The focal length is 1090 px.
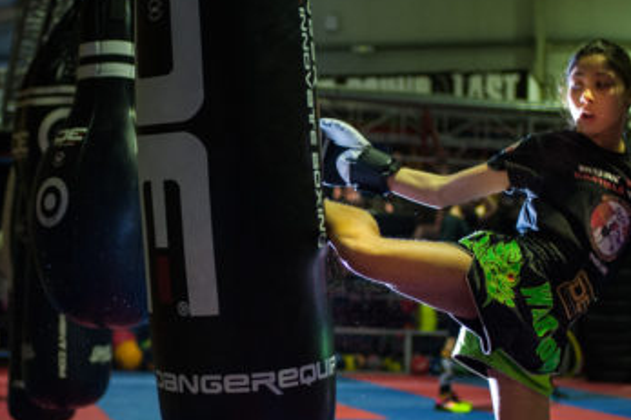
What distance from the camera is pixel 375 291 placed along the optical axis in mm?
13454

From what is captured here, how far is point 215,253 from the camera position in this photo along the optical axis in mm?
1944

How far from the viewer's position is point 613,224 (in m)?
2.78

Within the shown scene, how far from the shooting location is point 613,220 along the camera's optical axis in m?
2.78

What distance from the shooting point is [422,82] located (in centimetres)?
1794

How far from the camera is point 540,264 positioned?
2.64 m

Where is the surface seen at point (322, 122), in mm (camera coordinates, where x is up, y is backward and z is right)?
(199, -2509, 15)

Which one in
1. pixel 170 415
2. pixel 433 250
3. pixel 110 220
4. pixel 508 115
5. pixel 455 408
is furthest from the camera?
pixel 508 115

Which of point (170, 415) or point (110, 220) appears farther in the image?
point (110, 220)

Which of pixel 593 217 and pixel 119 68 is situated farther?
pixel 119 68

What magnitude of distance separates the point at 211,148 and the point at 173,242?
0.19m

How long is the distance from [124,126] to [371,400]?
710 centimetres

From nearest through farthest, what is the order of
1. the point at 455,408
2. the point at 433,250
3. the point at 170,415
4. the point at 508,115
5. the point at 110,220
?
the point at 170,415 < the point at 433,250 < the point at 110,220 < the point at 455,408 < the point at 508,115

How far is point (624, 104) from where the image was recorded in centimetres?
291

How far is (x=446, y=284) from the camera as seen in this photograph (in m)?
2.54

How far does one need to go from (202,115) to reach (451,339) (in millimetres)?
8776

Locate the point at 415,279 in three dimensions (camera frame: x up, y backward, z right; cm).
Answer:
(-16, -248, 22)

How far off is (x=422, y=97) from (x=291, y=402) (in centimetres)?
1173

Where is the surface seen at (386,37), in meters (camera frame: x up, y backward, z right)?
(2.86, -18.38, 1.16)

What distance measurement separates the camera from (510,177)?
9.10 ft

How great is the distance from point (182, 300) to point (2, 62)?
66.3ft

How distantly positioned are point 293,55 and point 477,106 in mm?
11731
